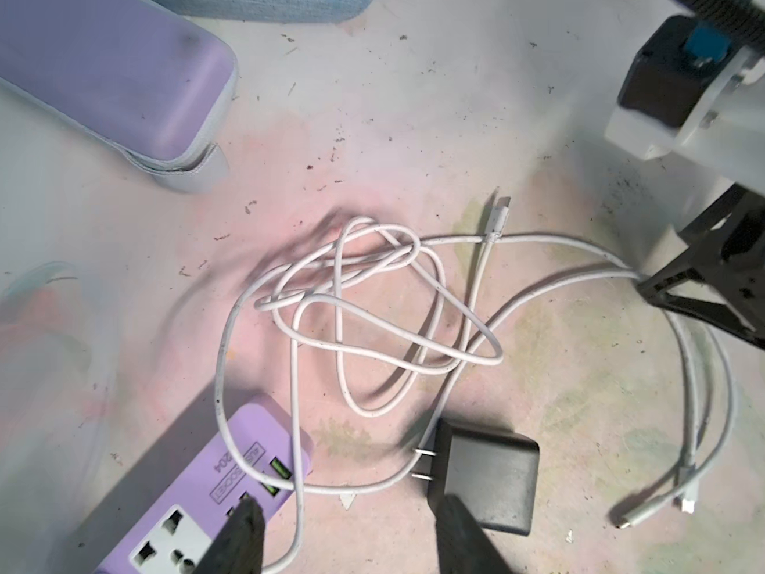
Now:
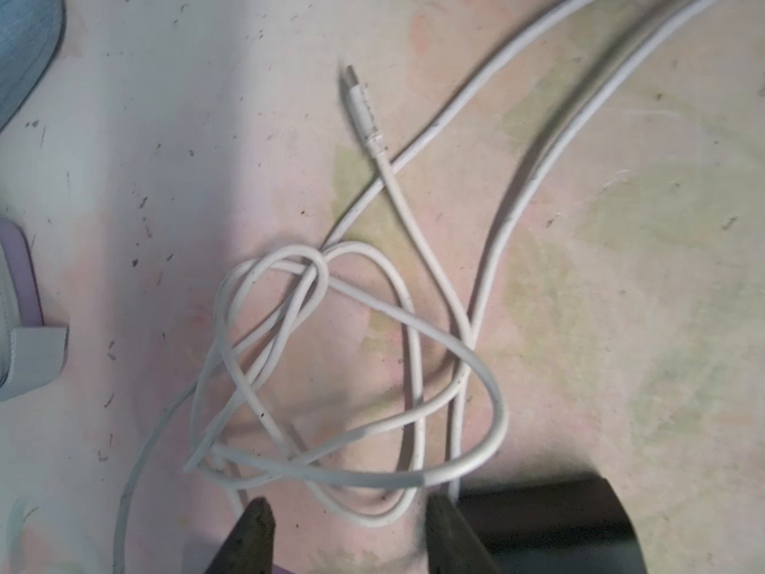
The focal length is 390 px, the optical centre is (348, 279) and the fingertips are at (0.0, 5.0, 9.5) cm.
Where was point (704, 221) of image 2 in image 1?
[607, 338]
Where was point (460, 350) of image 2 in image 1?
[484, 329]
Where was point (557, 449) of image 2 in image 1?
[504, 415]
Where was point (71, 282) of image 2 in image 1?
[247, 144]
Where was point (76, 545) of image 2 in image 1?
[98, 328]
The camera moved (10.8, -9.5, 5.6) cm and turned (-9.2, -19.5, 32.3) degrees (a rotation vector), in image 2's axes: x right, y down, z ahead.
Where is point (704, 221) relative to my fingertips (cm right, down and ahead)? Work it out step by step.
In image 1: (607, 338)
Lens distortion: small
With the camera's turn undone = (607, 338) rotated by (9.2, 19.5, -32.3) degrees = (837, 33)
Disparity in y = 33 - 221 = -188 px
Pixels from centre = 33 - 279 = -246 px
Depth = (focal length * move down - pixels from centre * move ahead) / disparity = (390 * (-9.5) - (-246) * 5.6) / (-188) = (-3705 - (-1377.6)) / (-188) = -2327.4 / (-188) = 12.4 cm
Right of the camera = (x - centre x) * depth / focal length = (704 - 348) * 12.4 / 390 = 11.3 cm
Down from the camera = (y - centre y) * depth / focal length = (221 - 279) * 12.4 / 390 = -1.8 cm
Offset = (right, down, depth) - fingertips = (11.3, -1.8, 12.4) - (0.0, 5.0, 9.5) = (11.3, -6.8, 2.9) cm
Between the fingers? no
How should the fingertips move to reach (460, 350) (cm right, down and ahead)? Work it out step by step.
In image 1: (484, 329)
Lens distortion: small
With the camera's turn undone = (484, 329) rotated by (9.2, 19.5, -32.3) degrees = (644, 132)
Disparity in y = 132 - 350 = -218 px
Pixels from centre = 132 - 279 = -147 px
Depth = (focal length * move down - pixels from centre * move ahead) / disparity = (390 * (-9.5) - (-147) * 5.6) / (-218) = (-3705 - (-823.2)) / (-218) = -2881.8 / (-218) = 13.2 cm
Right of the camera: about 3.8 cm
Down from the camera: about 2.2 cm
Offset = (right, down, depth) - fingertips = (3.8, 2.2, 13.2) - (0.0, 5.0, 9.5) = (3.8, -2.8, 3.7) cm
Between the fingers? no
